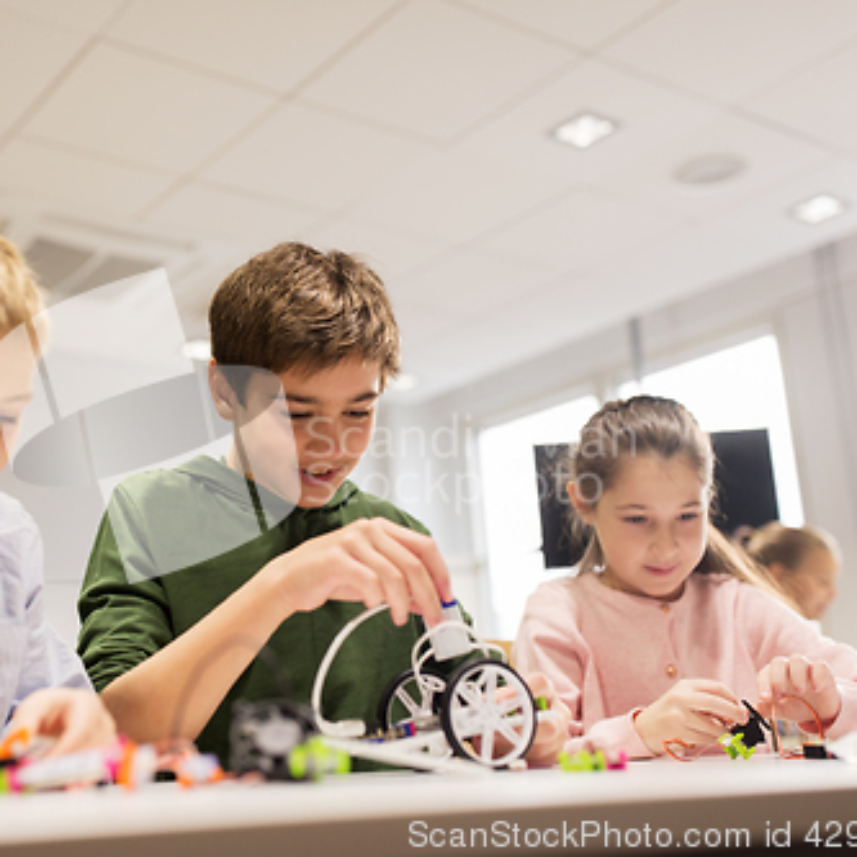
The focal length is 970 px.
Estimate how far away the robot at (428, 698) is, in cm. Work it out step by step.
Endpoints: (311, 704), (546, 704)
Physical size ≈ 14.5 cm
Size in pixels = 546 − 311 = 235 px
Distance from the camera = focal length × physical size / size in pixels = 970 × 14.5 / 235 = 59.9 cm
